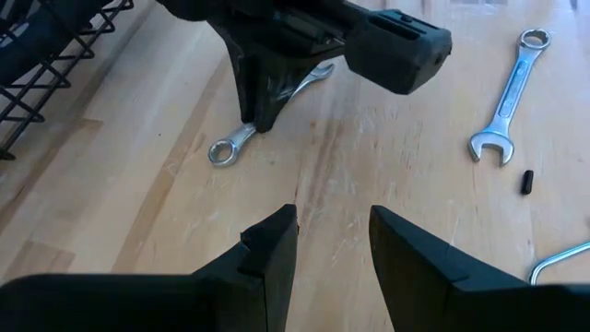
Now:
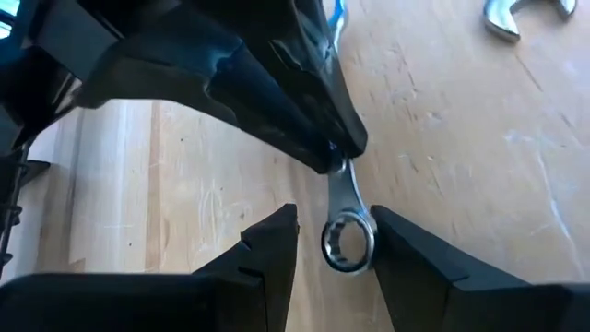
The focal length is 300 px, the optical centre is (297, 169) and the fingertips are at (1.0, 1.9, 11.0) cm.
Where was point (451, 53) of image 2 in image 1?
[445, 148]
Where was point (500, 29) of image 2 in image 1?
[473, 152]
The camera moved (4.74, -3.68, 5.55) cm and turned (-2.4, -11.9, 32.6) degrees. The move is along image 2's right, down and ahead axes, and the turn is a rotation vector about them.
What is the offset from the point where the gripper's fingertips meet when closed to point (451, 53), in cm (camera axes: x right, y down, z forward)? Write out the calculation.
Match in image 1: (445, 148)
Lens distortion: small
Without the rotation = (445, 148) rotated by (2.4, 11.9, -32.6) degrees = (486, 26)
Disparity in x = 486 − 451 = 35 px
Pixels from centre = 486 − 297 = 189 px
Depth = (focal length × move right − pixels from centre × move ahead) / disparity = (300 × 4.74 − 189 × 5.55) / 35 = (1422 − 1048.95) / 35 = 373.05 / 35 = 10.7 cm
Right of the camera = (x − centre x) × depth / focal length = (451 − 297) × 10.7 / 300 = 5.5 cm
Down from the camera = (y − centre y) × depth / focal length = (53 − 169) × 10.7 / 300 = -4.1 cm
Offset = (right, down, depth) − fingertips = (5.5, -4.1, 10.7) − (1.0, 1.9, 11.0) = (4.5, -6.0, -0.3) cm
If I closed now, would that point be between the fingertips? no
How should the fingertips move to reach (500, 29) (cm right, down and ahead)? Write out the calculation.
Match in image 1: (473, 152)
Lens distortion: small
Without the rotation = (473, 152) rotated by (2.4, 11.9, -32.6) degrees = (519, 10)
Disparity in x = 519 − 500 = 19 px
Pixels from centre = 519 − 297 = 222 px
Depth = (focal length × move right − pixels from centre × move ahead) / disparity = (300 × 4.74 − 222 × 5.55) / 19 = (1422 − 1232.1) / 19 = 189.9 / 19 = 10.0 cm
Right of the camera = (x − centre x) × depth / focal length = (500 − 297) × 10.0 / 300 = 6.8 cm
Down from the camera = (y − centre y) × depth / focal length = (29 − 169) × 10.0 / 300 = -4.7 cm
Offset = (right, down, depth) − fingertips = (6.8, -4.7, 10.0) − (1.0, 1.9, 11.0) = (5.8, -6.6, -1.0) cm
If I closed now, would that point be between the fingertips? no
